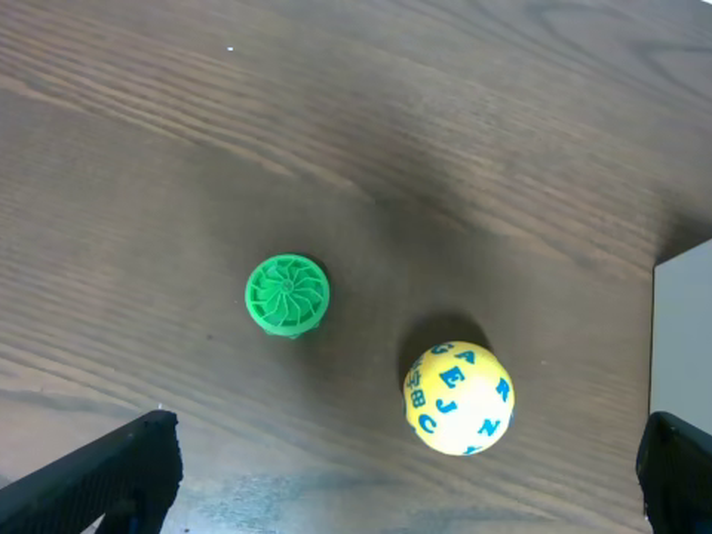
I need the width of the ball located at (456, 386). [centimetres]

6.2 cm

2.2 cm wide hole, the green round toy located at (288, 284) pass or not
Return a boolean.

False

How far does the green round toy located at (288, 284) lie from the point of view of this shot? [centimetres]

30.3 cm

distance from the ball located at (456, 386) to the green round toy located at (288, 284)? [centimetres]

12.2 cm

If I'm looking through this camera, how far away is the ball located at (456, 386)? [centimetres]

26.3 cm

